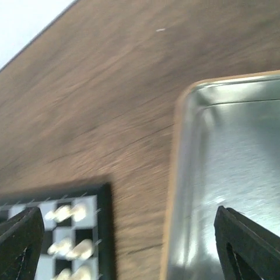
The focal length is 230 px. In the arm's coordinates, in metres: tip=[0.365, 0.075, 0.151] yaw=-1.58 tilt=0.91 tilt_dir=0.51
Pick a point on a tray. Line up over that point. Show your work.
Tray: pixel (243, 175)
Going straight down, the gripper lands at: (208, 217)
Offset right in the picture ≈ 0.033 m
Offset up in the picture ≈ 0.034 m
Picture right, in the arm's axes = (cos(yaw), sin(yaw)) = (cos(-1.58), sin(-1.58)) = (-0.009, -1.000)
Picture up, in the arm's axes = (-sin(yaw), cos(yaw)) = (1.000, -0.009)
Move = offset right · picture right + offset up · picture up = 0.033 · (-0.009, -1.000) + 0.034 · (1.000, -0.009) = (0.034, -0.033) m
Target = tip + move = (0.365, 0.075) + (0.034, -0.033) = (0.399, 0.042) m
Distance to move = √(0.034² + (-0.033)²) = 0.047 m
Lined up before moving (within 0.02 m)? 0.047 ≥ 0.02, so no
